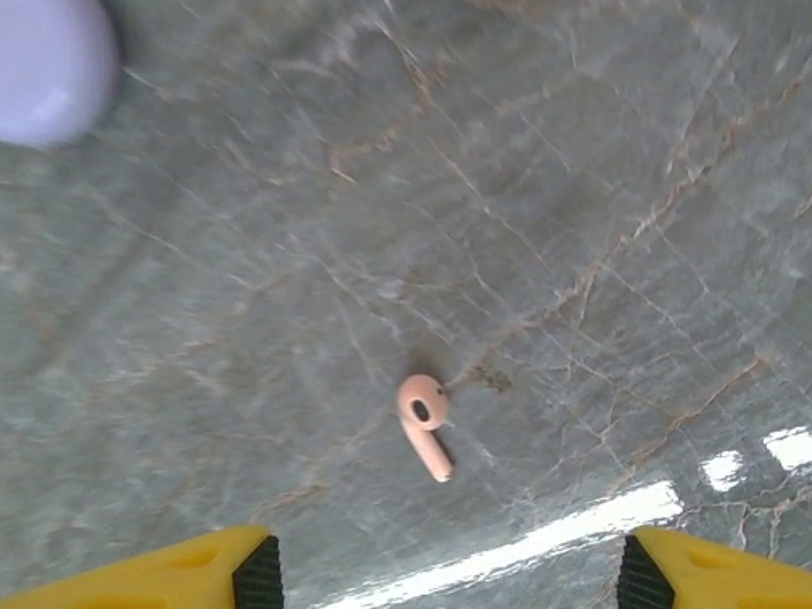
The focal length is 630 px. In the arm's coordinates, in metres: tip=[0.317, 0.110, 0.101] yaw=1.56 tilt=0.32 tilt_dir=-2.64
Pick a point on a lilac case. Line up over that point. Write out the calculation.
Lilac case: pixel (15, 36)
Where the gripper would land: (498, 387)
Error right in the picture: about -0.121 m
Error up in the picture: about 0.094 m
Picture right, in the arm's axes = (cos(yaw), sin(yaw)) = (cos(1.56), sin(1.56)) = (0.011, 1.000)
Picture up, in the arm's axes = (-sin(yaw), cos(yaw)) = (-1.000, 0.011)
Move = error right * picture right + error up * picture up = -0.121 * (0.011, 1.000) + 0.094 * (-1.000, 0.011) = (-0.095, -0.120) m
Target = tip + move = (0.317, 0.110) + (-0.095, -0.120) = (0.222, -0.010) m
Distance to move = sqrt((-0.095)^2 + (-0.120)^2) = 0.153 m
Lined up before moving (within 0.02 m)? 0.153 >= 0.02, so no
